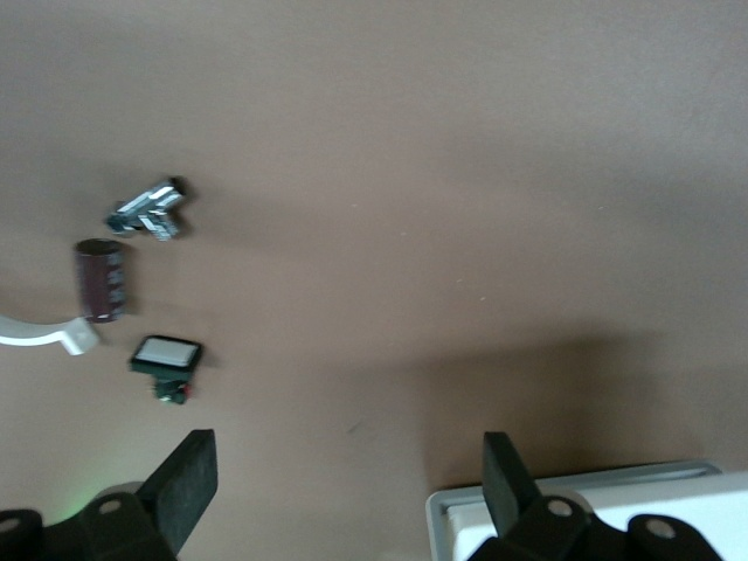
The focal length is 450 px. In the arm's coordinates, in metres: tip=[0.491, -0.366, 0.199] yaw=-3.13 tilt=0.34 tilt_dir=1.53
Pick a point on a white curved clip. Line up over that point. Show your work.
White curved clip: pixel (76, 336)
Going straight down, the gripper lands at: (367, 256)
Error right in the picture ≈ -0.243 m
Error up in the picture ≈ -0.061 m
Picture right, in the arm's axes = (cos(yaw), sin(yaw)) = (cos(-3.13), sin(-3.13)) = (-1.000, -0.012)
Picture up, in the arm's axes = (-sin(yaw), cos(yaw)) = (0.012, -1.000)
Move = error right × picture right + error up × picture up = -0.243 × (-1.000, -0.012) + (-0.061) × (0.012, -1.000) = (0.242, 0.064) m
Goal = tip + move = (0.491, -0.366) + (0.242, 0.064) = (0.733, -0.302) m
Length of the move = √(0.242² + 0.064²) = 0.250 m
Lined up before the move (within 0.02 m)? 0.250 ≥ 0.02, so no
